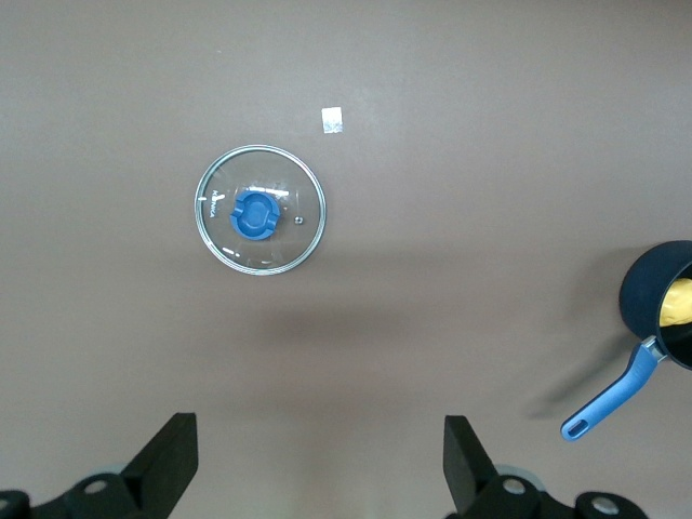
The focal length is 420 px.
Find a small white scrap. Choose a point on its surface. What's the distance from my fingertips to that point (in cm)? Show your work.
Where the fingertips would meet: at (323, 422), depth ≈ 16.4 cm
Small white scrap: at (333, 120), depth ≈ 53.3 cm
Ahead = object depth − fingertip depth = 53.3 − 16.4 = 36.9 cm
Right of the fingertips ≈ -1.0 cm
Down from the fingertips ≈ -24.5 cm
Total distance = √(ahead² + right² + down²) = √(36.9² + (-1.0)² + (-24.5)²) = 44.3 cm
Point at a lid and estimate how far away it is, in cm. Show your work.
Location: (260, 210)
Edges: (195, 209), (325, 209)
Apparent size = 325 − 195 = 130 px
Real size ≈ 17.2 cm
Depth = focal length × real size ÷ apparent size = 420 × 17.2 ÷ 130 = 55.6 cm
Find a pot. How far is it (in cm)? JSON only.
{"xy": [643, 292], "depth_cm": 56.4}
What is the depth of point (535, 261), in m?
0.589
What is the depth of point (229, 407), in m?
0.631
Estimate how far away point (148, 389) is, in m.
0.620
